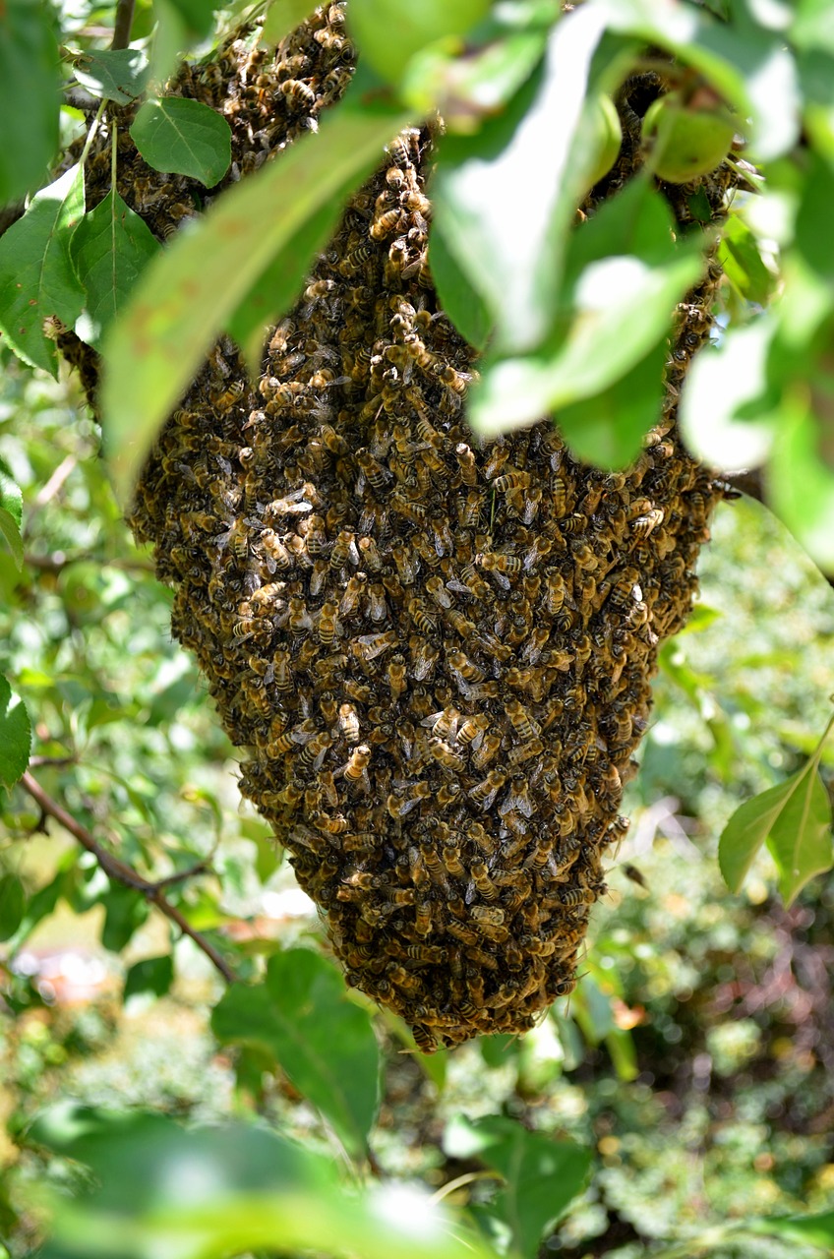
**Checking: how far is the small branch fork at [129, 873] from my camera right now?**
I'd estimate 83.8 cm.

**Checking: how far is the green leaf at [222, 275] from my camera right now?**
I'd estimate 38.7 cm.

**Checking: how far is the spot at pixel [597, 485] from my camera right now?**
I'd estimate 60.3 cm.

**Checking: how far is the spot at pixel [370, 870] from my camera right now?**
I'd estimate 61.3 cm.

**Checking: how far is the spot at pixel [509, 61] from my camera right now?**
I'd estimate 38.5 cm.

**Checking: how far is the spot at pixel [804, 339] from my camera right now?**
I'd estimate 36.9 cm.

